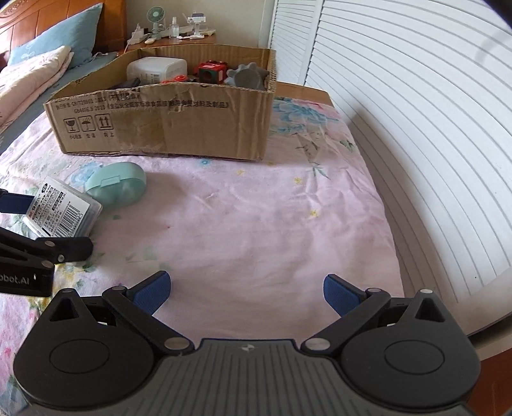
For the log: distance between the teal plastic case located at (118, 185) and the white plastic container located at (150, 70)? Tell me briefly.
Estimated: 235 millimetres.
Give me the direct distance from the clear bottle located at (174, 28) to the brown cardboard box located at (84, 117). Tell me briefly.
Estimated: 1197 millimetres.
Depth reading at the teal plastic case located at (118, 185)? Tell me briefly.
Close to 175 millimetres.
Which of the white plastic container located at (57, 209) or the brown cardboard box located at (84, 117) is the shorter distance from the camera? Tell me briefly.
The white plastic container, I think.
